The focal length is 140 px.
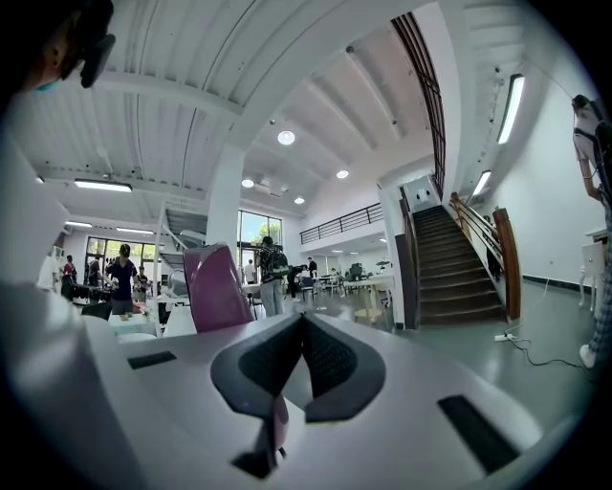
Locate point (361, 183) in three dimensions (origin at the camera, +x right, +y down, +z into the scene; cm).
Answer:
(279.2, -292.4, 658.6)

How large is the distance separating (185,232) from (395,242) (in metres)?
2.551

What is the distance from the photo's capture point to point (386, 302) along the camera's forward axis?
3.023 metres

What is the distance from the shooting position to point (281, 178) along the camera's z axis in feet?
23.117

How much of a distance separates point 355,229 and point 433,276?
4.740m

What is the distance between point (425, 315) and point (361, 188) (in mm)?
6334

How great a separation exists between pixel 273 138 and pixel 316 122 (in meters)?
1.786

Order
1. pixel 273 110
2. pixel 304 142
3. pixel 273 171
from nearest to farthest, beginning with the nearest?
pixel 273 110, pixel 304 142, pixel 273 171

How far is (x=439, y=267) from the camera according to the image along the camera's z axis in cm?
210.7

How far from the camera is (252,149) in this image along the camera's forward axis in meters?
5.127

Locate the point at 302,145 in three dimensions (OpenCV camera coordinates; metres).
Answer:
(-0.114, -4.141, 5.537)

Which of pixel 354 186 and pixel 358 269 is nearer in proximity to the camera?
pixel 358 269

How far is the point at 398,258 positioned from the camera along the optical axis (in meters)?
1.791

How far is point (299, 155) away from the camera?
6.025 metres

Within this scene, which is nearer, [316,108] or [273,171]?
[316,108]

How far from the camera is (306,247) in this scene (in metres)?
8.205

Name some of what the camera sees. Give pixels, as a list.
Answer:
- lid (217, 288)

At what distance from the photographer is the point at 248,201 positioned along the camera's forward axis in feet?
22.986
